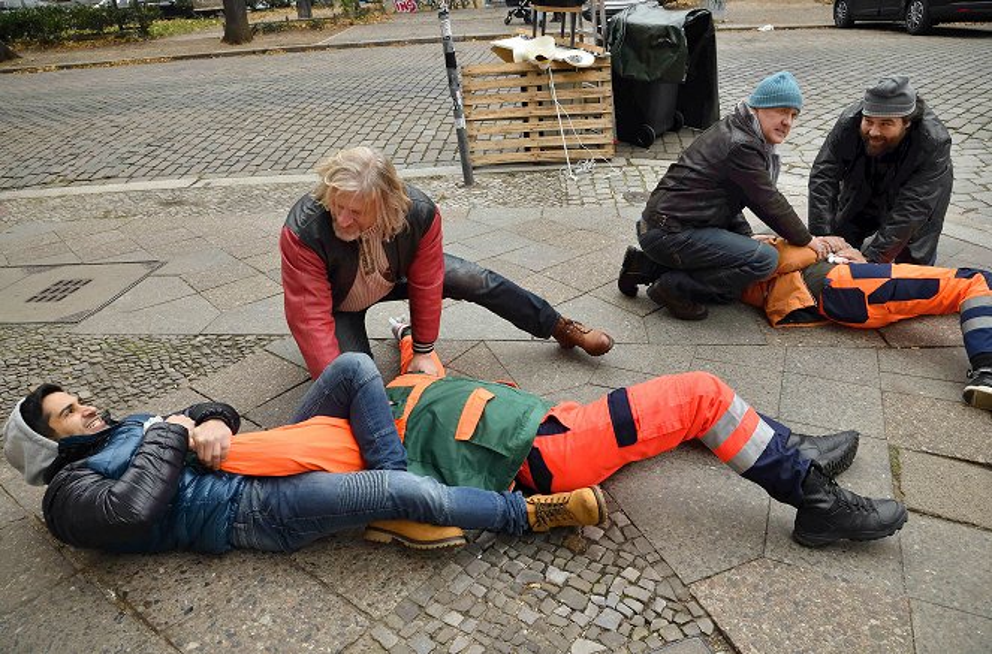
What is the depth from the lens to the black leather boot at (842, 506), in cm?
234.0
